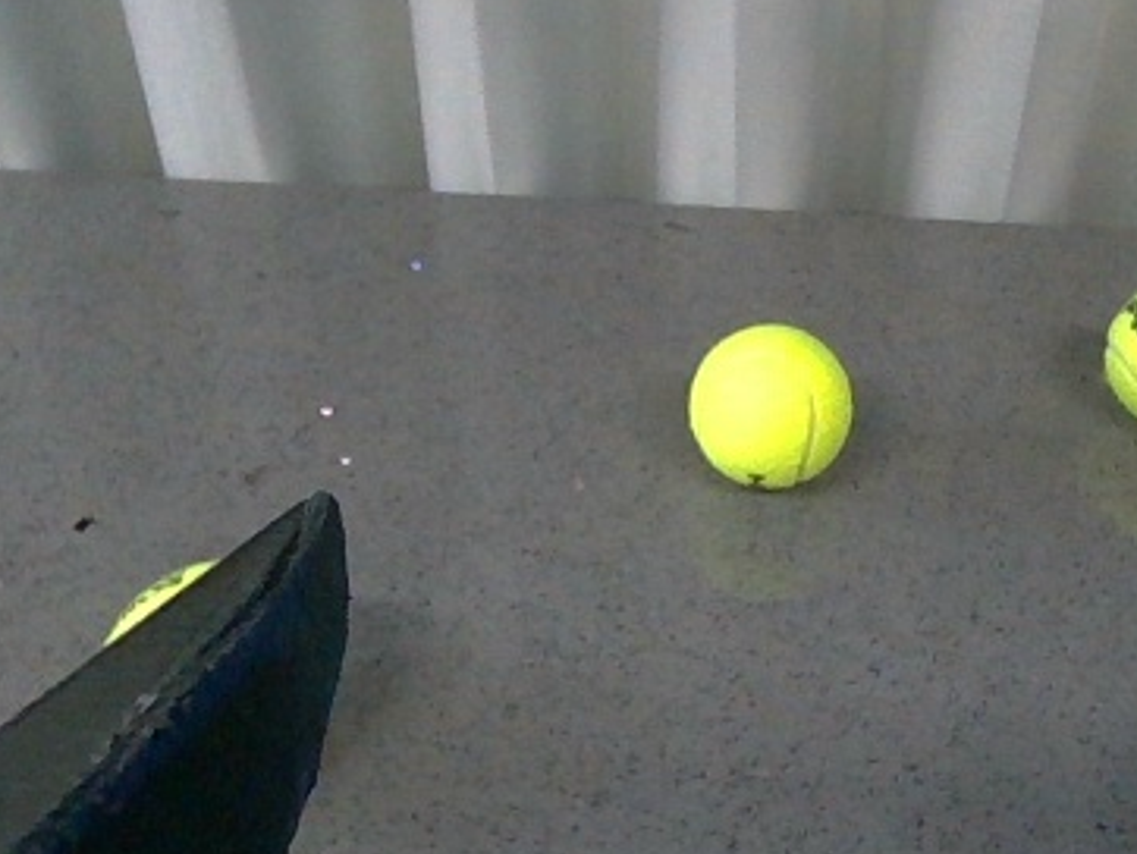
Could a parallel gripper set to 100 mm close around the tennis ball at pixel (774, 397)? Write 1 for yes and 0 for no. Answer: 1
